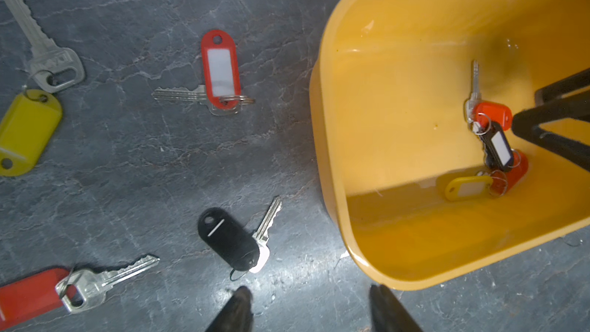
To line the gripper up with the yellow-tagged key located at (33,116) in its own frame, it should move 0.16 m left and 0.04 m up.
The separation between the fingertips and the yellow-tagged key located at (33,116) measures 0.18 m.
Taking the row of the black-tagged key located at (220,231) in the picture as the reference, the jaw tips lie below it.
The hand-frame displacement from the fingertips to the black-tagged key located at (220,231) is 0.06 m left, 0.03 m down and 0.07 m forward.
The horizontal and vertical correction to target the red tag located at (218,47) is 0.06 m left and 0.07 m up.
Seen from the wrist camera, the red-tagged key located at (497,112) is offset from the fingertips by 0.17 m right.
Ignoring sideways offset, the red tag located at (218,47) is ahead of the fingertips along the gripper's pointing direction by 0.12 m.
